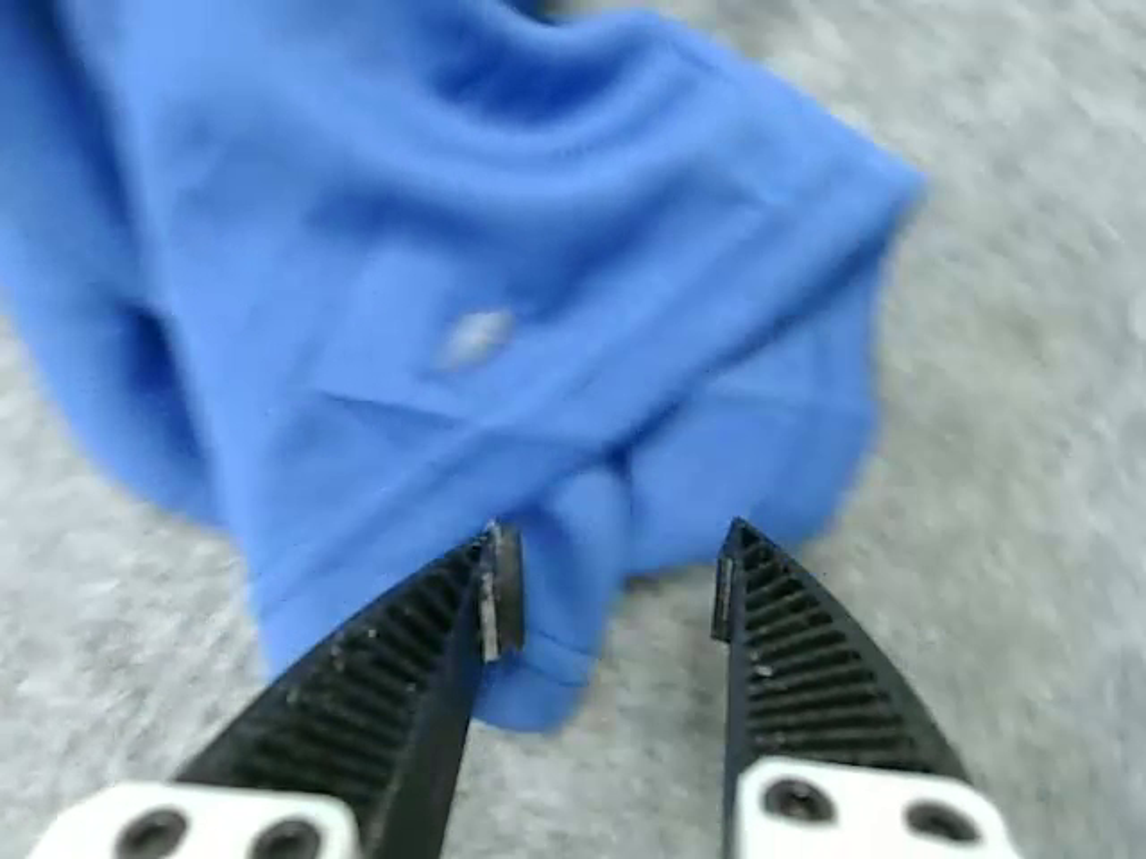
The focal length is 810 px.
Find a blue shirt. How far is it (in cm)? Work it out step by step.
Position in the image: (591, 197)
Edge pixels: (38, 365), (871, 365)
Apparent span = 871 - 38 = 833 px
True span ≈ 12.9 cm
Depth = focal length * true span / apparent span = 810 * 12.9 / 833 = 12.5 cm
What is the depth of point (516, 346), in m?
0.12
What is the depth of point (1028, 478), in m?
0.15
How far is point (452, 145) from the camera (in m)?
0.11
